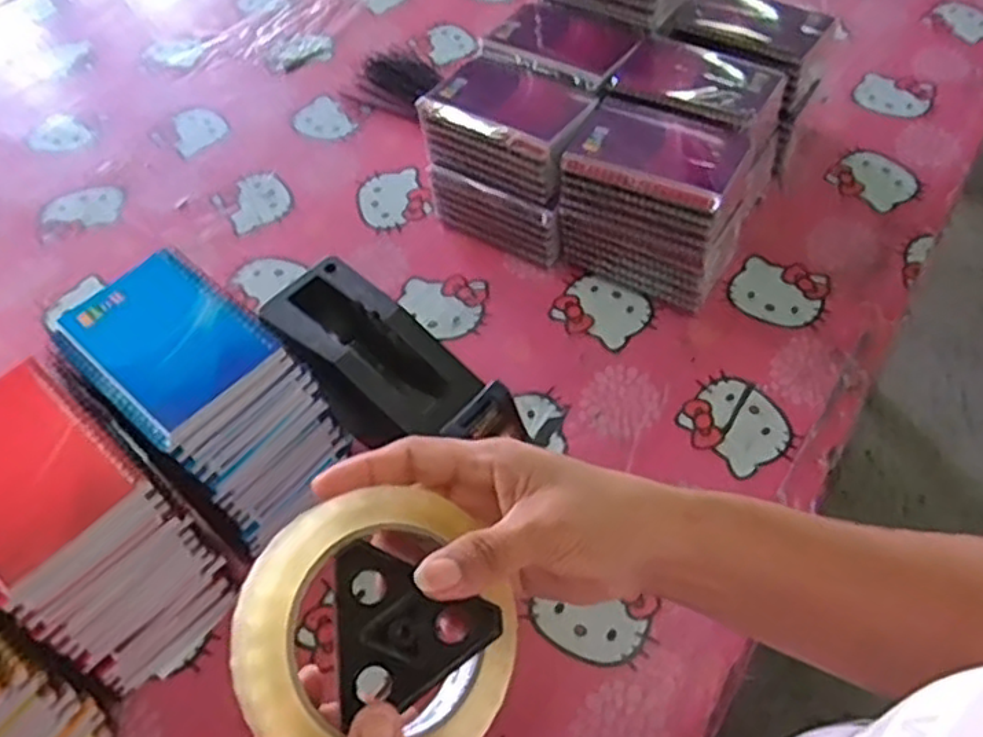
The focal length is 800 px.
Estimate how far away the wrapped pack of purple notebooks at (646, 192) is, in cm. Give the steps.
Endpoints: (559, 162), (741, 233)
True span ≈ 16.7 cm
Span in pixels = √((741 − 559)² + (233 − 162)²) = 195 px
Distance from the camera = focal length × true span ÷ span in pixels = 800 × 16.7 ÷ 195 = 68.5 cm
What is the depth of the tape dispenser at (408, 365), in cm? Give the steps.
Endpoints: (306, 272), (524, 440)
True span ≈ 20.3 cm
Span in pixels = √((524 − 306)² + (440 − 272)²) = 275 px
Distance from the camera = focal length × true span ÷ span in pixels = 800 × 20.3 ÷ 275 = 59.1 cm
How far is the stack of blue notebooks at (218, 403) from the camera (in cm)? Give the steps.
Endpoints: (97, 290), (306, 508)
True span ≈ 20.6 cm
Span in pixels = √((306 − 97)² + (508 − 290)²) = 302 px
Distance from the camera = focal length × true span ÷ span in pixels = 800 × 20.6 ÷ 302 = 54.6 cm
